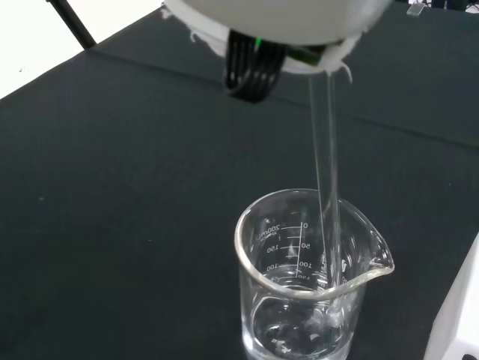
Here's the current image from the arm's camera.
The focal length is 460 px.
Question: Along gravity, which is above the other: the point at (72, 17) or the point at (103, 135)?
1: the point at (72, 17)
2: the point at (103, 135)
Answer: 1

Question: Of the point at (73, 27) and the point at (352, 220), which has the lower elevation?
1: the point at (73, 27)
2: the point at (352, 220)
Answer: 1

